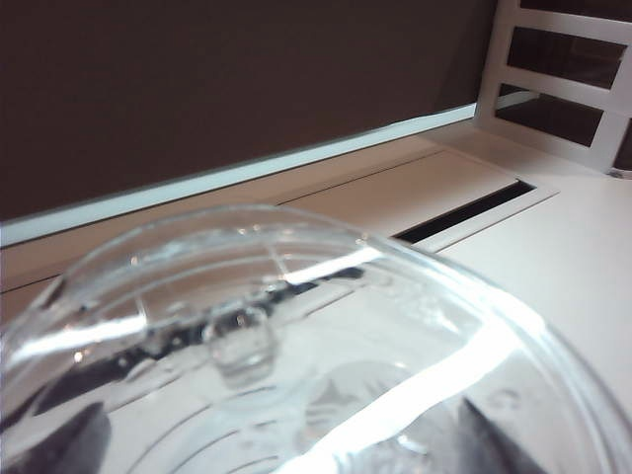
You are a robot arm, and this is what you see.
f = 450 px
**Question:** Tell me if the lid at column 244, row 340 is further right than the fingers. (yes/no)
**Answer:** No.

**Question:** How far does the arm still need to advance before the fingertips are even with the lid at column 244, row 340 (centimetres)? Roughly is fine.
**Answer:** 10 centimetres.

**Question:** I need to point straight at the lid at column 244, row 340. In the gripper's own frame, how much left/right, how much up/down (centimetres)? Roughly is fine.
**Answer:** Left: 3 centimetres / down: 7 centimetres.

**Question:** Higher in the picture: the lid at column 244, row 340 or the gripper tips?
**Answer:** The lid at column 244, row 340.

